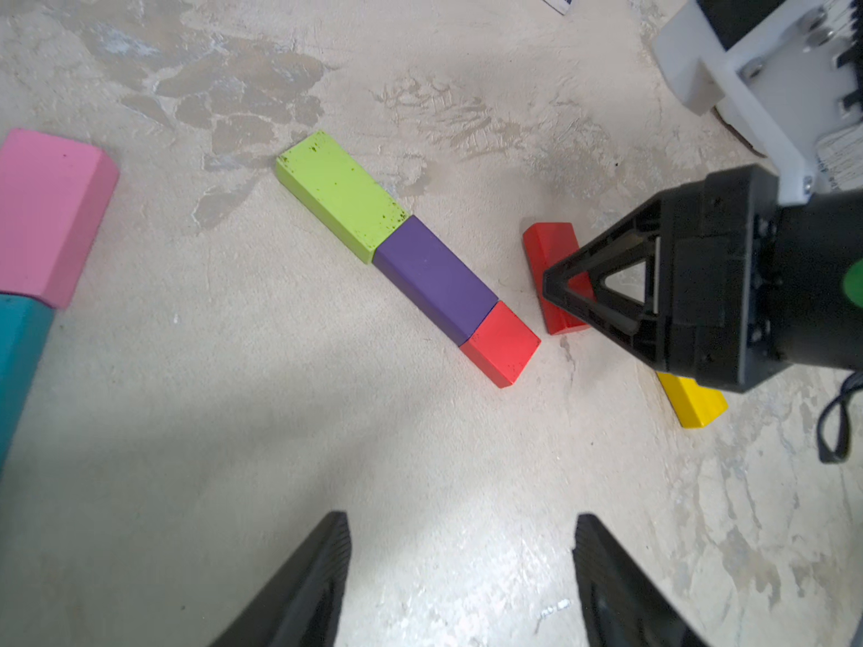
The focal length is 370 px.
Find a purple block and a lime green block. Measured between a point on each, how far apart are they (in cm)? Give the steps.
Purple block: pixel (415, 259), depth ≈ 18.5 cm
Lime green block: pixel (319, 171), depth ≈ 18.2 cm
Gap across the image ≈ 6.1 cm
Depth gap = 18.5 - 18.2 = 0.3 cm
Straight-line distance = sqrt(gap across the image^2 + depth gap^2) = sqrt(6.1^2 + 0.3^2) = 6.1 cm
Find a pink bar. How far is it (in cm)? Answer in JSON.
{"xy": [42, 208], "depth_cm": 13.9}
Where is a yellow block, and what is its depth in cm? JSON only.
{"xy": [699, 404], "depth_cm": 22.7}
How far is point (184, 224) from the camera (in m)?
0.166
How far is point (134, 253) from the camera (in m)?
0.156
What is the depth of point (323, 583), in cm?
7.7
